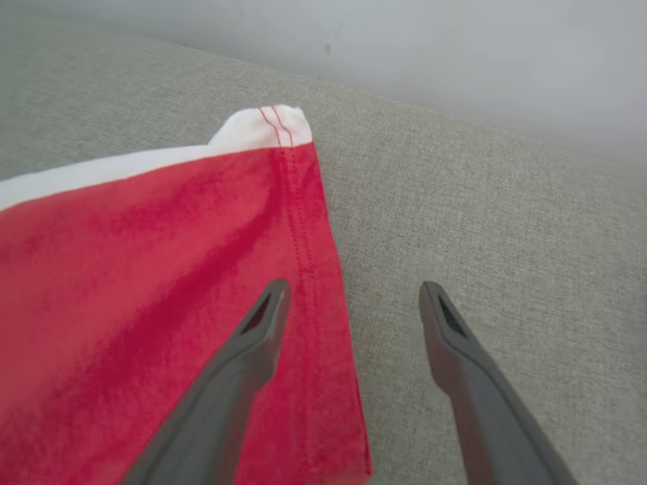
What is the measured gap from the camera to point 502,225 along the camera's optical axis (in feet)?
0.52

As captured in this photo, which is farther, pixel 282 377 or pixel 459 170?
pixel 459 170

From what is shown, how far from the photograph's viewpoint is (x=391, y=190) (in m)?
0.17

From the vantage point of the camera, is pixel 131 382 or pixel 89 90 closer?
pixel 131 382

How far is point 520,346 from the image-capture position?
133mm

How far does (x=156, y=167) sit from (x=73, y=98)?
0.10 meters

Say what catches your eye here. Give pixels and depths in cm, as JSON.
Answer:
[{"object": "red hem", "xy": [130, 269], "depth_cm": 14.7}]

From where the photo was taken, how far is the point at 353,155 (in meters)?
0.18

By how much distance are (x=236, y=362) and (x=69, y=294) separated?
0.348 ft

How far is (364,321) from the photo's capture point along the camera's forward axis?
142mm

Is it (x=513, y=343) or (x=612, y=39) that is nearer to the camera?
(x=513, y=343)

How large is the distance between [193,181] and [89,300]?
0.07 meters

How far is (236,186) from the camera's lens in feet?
0.55

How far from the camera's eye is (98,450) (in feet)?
0.38

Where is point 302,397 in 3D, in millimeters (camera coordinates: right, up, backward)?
(-8, -59, -124)

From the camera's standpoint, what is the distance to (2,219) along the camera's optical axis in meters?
0.15

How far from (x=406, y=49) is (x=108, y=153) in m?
0.27

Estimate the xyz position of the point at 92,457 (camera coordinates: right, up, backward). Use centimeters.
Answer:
(-8.0, -7.5, -11.4)
